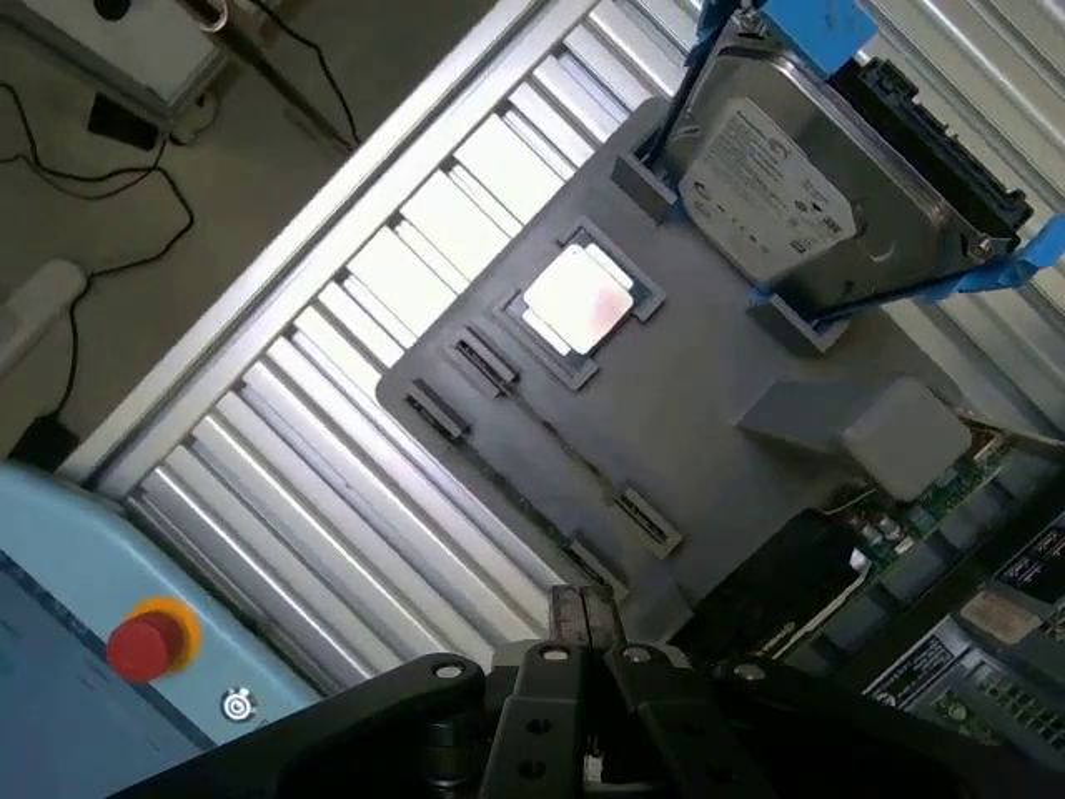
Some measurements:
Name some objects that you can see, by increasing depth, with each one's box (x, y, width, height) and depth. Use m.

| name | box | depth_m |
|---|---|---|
| black plastic part | [830, 58, 203, 188] | 0.174 |
| green circuit board | [762, 431, 251, 227] | 0.260 |
| black plastic part | [672, 509, 185, 155] | 0.268 |
| blue control box | [0, 463, 320, 336] | 0.308 |
| black plastic part | [87, 93, 73, 58] | 1.242 |
| black plastic part | [8, 414, 72, 59] | 1.279 |

